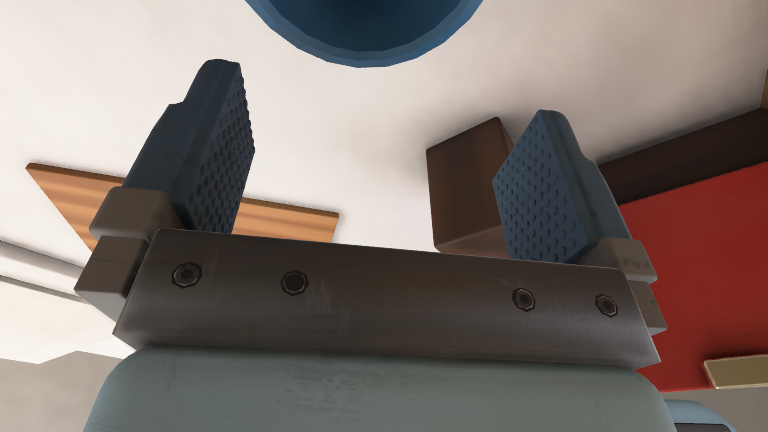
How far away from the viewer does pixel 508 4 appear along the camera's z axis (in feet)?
0.635

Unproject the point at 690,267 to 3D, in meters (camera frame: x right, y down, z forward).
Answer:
(0.191, 0.032, 0.223)

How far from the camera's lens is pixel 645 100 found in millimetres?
245

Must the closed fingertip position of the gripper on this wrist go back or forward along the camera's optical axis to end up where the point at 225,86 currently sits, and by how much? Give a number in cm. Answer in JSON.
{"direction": "back", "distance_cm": 2.9}

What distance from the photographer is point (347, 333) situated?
0.196 feet

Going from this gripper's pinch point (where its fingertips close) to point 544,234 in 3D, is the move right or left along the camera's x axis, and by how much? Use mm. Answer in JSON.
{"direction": "right", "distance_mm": 47}

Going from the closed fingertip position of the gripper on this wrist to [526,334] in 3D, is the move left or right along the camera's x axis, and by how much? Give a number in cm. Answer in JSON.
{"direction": "right", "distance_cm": 2.5}

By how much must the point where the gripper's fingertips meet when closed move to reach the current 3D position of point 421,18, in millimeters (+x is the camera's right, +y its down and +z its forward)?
(11, -37, -6)

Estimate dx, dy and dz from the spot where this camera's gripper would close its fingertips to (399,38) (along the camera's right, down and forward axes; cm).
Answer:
(0.4, -3.0, -0.6)

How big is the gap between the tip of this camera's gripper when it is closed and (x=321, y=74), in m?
0.125

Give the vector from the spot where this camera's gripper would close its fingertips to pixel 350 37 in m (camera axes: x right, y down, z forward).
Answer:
(-0.013, -0.032, -0.003)

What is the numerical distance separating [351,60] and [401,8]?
0.102 ft

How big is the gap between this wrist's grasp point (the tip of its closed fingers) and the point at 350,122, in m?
0.141

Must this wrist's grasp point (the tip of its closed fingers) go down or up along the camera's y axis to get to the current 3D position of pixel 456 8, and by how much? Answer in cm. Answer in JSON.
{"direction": "up", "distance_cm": 3.3}

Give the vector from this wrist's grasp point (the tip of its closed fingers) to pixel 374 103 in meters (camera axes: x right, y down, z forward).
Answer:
(-0.008, -0.047, 0.120)

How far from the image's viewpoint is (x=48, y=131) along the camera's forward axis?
27.0 cm

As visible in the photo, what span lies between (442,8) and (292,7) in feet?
0.160

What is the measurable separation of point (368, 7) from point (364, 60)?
31 mm

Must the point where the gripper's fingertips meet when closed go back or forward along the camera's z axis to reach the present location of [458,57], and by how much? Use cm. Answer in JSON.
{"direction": "forward", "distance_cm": 9.1}

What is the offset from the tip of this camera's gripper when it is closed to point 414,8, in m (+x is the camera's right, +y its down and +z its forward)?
(0.010, -0.044, 0.000)
